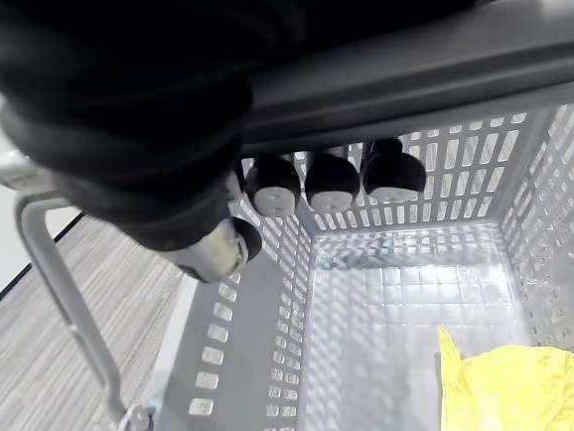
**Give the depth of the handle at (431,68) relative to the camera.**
~6.5 cm

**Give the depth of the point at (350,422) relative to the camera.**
~27.0 cm

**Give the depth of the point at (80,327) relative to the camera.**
~10.9 cm

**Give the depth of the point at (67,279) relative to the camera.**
~10.3 cm

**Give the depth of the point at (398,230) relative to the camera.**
~36.6 cm

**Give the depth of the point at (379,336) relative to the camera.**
~30.5 cm

